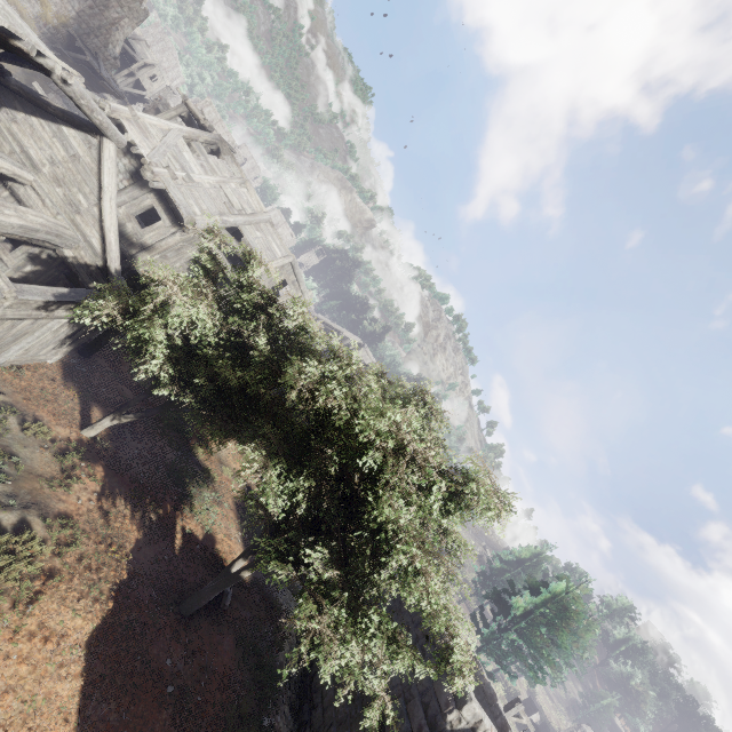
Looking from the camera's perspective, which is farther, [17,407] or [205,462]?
[205,462]

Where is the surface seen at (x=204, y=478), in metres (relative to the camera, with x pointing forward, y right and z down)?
(14.84, -6.56, 4.57)

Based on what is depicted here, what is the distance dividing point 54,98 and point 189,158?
21.6m

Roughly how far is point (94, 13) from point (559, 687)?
317ft

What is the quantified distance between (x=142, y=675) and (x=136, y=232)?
48.4ft

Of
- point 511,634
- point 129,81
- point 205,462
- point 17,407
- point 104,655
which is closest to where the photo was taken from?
point 104,655

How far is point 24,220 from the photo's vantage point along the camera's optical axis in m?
9.49

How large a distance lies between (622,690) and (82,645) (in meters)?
95.2

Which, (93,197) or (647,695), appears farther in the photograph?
(647,695)

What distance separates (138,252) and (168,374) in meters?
8.59

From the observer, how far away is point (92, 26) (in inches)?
947

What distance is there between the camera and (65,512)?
8555 millimetres

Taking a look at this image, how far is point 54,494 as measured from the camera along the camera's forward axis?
8727 millimetres

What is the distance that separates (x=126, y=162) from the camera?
14.6 metres

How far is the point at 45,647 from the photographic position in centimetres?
641

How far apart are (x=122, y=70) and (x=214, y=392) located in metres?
57.1

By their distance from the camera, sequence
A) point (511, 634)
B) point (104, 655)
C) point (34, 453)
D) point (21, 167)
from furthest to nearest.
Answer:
1. point (511, 634)
2. point (21, 167)
3. point (34, 453)
4. point (104, 655)

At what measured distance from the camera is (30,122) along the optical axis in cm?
1112

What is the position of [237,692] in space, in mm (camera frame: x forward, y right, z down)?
(9227, -3244, 8232)

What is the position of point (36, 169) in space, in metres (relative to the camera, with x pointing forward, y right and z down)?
(11.27, -10.16, -6.04)

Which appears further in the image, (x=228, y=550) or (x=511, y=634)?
(x=511, y=634)

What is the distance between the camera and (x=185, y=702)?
787 centimetres

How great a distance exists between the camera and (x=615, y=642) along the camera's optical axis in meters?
78.9
